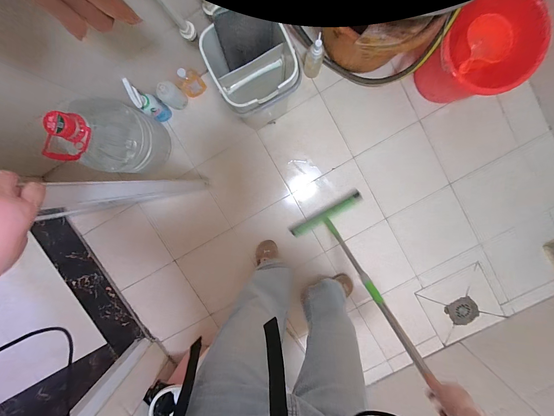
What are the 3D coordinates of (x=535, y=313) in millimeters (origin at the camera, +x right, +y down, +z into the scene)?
(1117, 457, 1062)

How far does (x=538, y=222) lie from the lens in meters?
1.006

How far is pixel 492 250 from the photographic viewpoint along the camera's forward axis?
1090mm

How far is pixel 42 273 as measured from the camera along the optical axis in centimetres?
105.2

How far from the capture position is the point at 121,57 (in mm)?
764

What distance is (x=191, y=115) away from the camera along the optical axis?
1030mm

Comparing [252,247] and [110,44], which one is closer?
[110,44]

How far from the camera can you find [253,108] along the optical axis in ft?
2.258

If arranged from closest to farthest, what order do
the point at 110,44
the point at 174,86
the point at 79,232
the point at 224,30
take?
the point at 224,30
the point at 110,44
the point at 174,86
the point at 79,232

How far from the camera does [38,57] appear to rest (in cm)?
61.3

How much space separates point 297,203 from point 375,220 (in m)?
0.343

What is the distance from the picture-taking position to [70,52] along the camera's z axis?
2.176 ft

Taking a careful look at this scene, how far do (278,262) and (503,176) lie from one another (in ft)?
3.390

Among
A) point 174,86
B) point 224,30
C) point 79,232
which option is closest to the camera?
point 224,30

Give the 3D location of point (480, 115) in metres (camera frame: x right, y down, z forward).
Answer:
(0.836, -0.381, 1.011)

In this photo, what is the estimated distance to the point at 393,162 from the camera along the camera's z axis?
1068mm

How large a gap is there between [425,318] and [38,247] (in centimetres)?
169.4

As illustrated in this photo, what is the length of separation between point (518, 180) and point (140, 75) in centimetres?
151.3

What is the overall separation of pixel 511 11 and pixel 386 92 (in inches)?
15.23

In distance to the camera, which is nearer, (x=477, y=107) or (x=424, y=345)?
(x=477, y=107)

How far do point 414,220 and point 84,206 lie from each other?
1411mm

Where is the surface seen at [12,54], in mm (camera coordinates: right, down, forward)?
(-606, -352, 563)

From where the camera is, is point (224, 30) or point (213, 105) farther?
point (213, 105)
